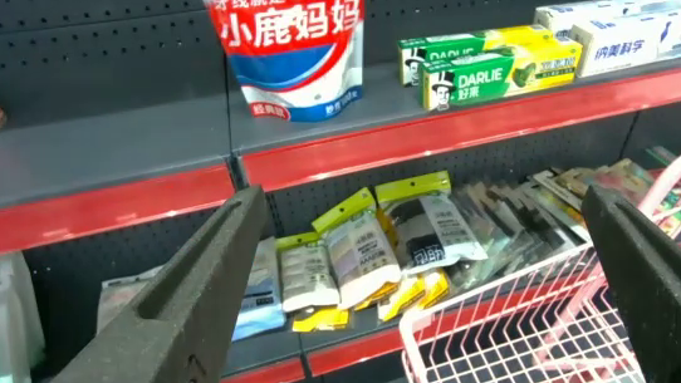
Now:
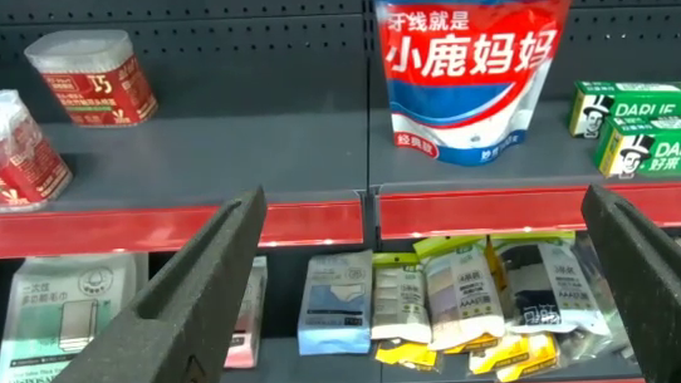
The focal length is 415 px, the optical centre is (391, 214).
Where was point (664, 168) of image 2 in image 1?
[469, 97]
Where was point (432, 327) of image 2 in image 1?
[339, 289]
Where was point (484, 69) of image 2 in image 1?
[307, 35]
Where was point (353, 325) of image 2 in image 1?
[265, 304]
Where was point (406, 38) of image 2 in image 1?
[233, 15]
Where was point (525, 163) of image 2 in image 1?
[365, 112]
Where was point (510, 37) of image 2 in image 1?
[322, 5]
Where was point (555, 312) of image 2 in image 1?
[440, 249]
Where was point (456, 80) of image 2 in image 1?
[286, 47]
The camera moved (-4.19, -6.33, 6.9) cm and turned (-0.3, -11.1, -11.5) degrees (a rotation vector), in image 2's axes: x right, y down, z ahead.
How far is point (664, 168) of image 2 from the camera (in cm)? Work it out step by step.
Same point in image 1: (469, 97)
Lens distortion: small
With the camera's turn undone = (469, 97) rotated by (0.3, 11.1, 11.5) degrees = (580, 115)
Shift in x = 580 − 664 = -84 px
Pixels from centre = 580 − 391 = 189 px
Depth = (focal length × move right − pixels from centre × move ahead) / shift = (415 × (-4.19) − 189 × 6.9) / (-84) = (-1738.85 − 1304.1) / (-84) = -3042.95 / (-84) = 36.2 cm
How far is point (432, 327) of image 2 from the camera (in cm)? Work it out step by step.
Same point in image 1: (339, 289)
Lens distortion: small
With the camera's turn undone = (339, 289) rotated by (0.3, 11.1, 11.5) degrees = (406, 282)
Shift in y = 282 − 327 = -45 px
Pixels from centre = 282 − 214 = 68 px
Depth = (focal length × move down − pixels from centre × move ahead) / shift = (415 × (-6.33) − 68 × 6.9) / (-45) = (-2626.95 − 469.2) / (-45) = -3096.15 / (-45) = 68.8 cm
